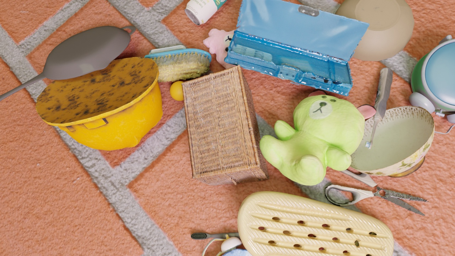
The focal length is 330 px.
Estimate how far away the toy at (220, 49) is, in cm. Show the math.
Opposite edges: (224, 30), (224, 68)
Real size across the line of sight ≈ 7.7 cm
Apparent size = 68 − 30 = 38 px
Distance from the camera = focal length × real size / apparent size = 330 × 7.7 / 38 = 66.9 cm
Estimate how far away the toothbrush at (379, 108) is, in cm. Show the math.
Opposite edges: (386, 67), (370, 148)
Real size across the line of sight ≈ 14.4 cm
Apparent size = √((386 − 370)² + (148 − 67)²) = 83 px
Distance from the camera = focal length × real size / apparent size = 330 × 14.4 / 83 = 57.3 cm
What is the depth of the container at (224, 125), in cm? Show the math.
Opposite edges: (211, 73), (233, 184)
Real size across the line of sight ≈ 20.3 cm
Apparent size = √((233 − 211)² + (184 − 73)²) = 113 px
Distance from the camera = focal length × real size / apparent size = 330 × 20.3 / 113 = 59.3 cm
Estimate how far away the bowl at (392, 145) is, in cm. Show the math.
Opposite edges: (351, 166), (432, 117)
Real size across the line of sight ≈ 15.6 cm
Apparent size = √((432 − 351)² + (166 − 117)²) = 95 px
Distance from the camera = focal length × real size / apparent size = 330 × 15.6 / 95 = 54.2 cm
